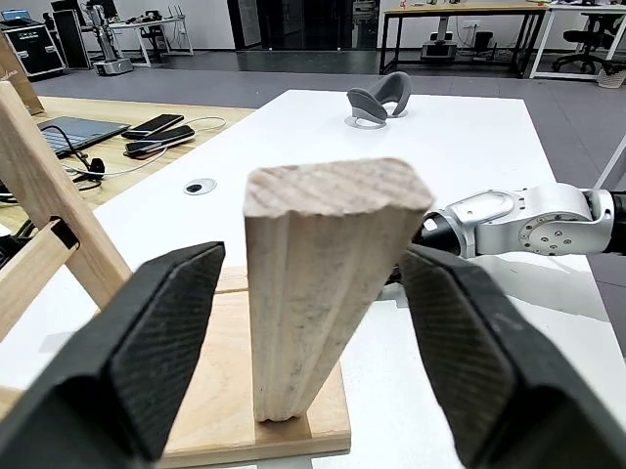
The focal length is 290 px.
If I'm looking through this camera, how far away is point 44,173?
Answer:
17.3 centimeters
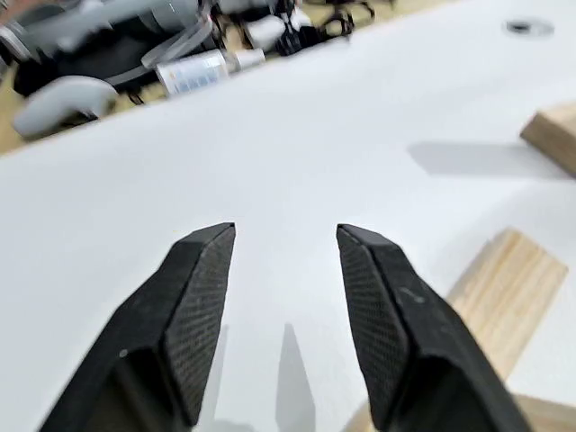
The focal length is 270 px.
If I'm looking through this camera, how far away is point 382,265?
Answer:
6.6 centimeters
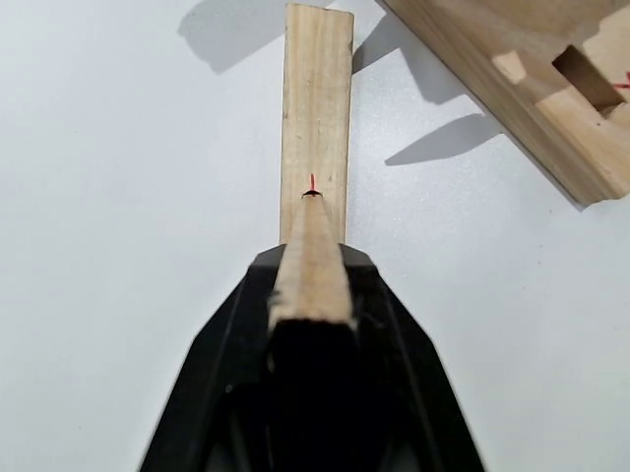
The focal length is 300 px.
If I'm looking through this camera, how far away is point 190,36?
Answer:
17.9 centimeters
